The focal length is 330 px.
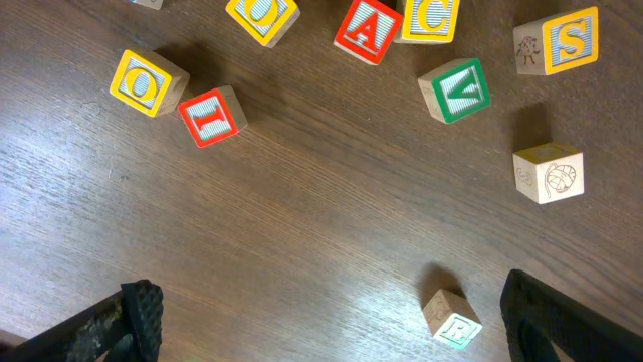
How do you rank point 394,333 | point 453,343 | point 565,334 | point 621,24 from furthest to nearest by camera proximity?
point 394,333, point 453,343, point 621,24, point 565,334

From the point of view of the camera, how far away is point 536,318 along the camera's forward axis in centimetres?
7.4

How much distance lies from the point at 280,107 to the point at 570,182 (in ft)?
0.668

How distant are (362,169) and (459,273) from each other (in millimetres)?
127

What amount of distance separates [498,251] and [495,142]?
9.5 centimetres

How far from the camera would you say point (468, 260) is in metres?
0.273

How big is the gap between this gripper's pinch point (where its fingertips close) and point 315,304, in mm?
210

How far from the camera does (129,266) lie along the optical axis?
28.0 centimetres

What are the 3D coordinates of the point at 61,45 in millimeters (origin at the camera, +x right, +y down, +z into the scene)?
(-177, -92, 220)

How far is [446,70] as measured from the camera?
0.665ft

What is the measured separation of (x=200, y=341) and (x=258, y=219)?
144 mm

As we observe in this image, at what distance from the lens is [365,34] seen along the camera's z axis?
0.188m

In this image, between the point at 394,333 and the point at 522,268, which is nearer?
the point at 522,268

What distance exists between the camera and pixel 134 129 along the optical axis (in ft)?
0.782

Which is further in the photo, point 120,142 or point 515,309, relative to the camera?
point 120,142

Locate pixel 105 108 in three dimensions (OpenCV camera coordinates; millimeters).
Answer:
(-156, -53, 233)

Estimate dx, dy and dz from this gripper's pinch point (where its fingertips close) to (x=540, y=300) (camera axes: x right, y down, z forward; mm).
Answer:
(51, -6, -21)

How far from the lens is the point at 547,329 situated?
7.0 centimetres

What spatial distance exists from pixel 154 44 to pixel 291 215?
6.11 inches

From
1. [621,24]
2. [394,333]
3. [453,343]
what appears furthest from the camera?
[394,333]

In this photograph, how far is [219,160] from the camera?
246mm

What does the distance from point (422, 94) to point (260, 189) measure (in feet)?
0.453

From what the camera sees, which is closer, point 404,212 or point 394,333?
point 404,212

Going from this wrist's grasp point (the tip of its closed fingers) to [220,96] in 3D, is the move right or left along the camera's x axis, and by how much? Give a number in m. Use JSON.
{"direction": "left", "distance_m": 0.061}

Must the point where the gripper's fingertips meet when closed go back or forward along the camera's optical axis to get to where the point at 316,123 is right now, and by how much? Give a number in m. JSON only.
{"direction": "forward", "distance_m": 0.141}

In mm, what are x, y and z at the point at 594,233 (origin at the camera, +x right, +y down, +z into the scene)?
(222, 43, 264)

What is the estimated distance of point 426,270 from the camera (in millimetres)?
277
